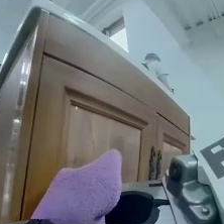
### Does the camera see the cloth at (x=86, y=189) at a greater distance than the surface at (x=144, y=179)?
no

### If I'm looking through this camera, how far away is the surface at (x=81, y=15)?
Estimated at 464.5 centimeters.

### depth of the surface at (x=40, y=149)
Estimated at 14.6 centimeters.

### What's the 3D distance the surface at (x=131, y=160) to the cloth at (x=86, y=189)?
Roughly 18.5 centimeters.

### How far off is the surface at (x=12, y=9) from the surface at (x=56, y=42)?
That's roughly 581.2 centimeters.

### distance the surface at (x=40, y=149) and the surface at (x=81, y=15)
Approximately 549.5 centimeters.

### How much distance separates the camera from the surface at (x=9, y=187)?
11.2 centimeters or so.

